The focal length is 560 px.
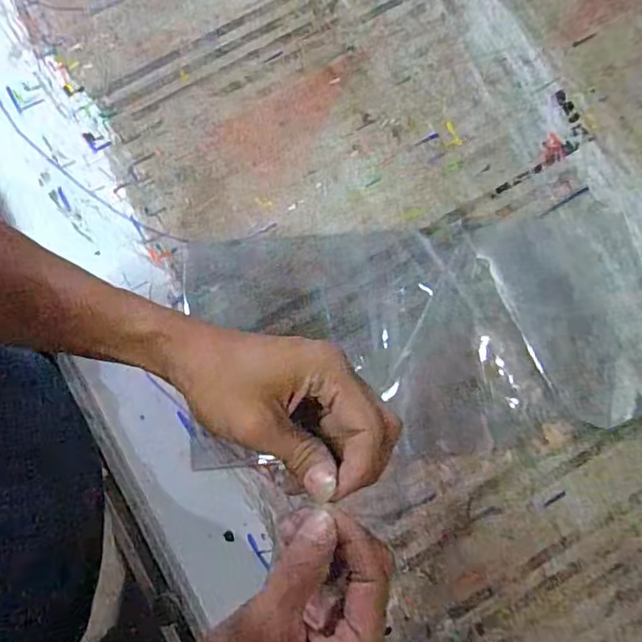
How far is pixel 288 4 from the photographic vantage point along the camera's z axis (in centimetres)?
67.4

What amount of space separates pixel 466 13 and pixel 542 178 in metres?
0.226

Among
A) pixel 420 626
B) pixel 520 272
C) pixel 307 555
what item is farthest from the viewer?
pixel 520 272

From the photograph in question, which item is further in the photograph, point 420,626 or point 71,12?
point 71,12

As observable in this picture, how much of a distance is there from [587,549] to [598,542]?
0.046 feet

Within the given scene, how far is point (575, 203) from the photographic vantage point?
665 millimetres

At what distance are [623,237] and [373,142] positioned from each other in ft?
0.975

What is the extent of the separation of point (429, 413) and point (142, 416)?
1.004 ft

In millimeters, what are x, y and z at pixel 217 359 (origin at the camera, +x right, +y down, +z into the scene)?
(-61, 22, 315)

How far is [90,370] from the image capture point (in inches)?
22.38

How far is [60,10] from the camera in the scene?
0.644 metres

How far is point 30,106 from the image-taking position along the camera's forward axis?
2.047 ft

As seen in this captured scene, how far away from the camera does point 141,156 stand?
0.626 meters

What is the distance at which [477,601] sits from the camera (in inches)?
22.89

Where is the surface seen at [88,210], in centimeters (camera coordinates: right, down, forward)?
(-26.9, -12.7, 61.2)

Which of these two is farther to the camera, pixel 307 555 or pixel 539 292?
pixel 539 292

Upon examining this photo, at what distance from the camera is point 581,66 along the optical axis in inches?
27.25

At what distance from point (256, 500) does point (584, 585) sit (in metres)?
0.335

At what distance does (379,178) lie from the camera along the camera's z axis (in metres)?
0.653

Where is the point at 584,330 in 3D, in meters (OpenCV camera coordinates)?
(0.276, 0.010, 0.636)

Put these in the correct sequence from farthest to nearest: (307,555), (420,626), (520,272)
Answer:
(520,272) > (420,626) > (307,555)

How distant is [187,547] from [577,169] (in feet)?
1.956
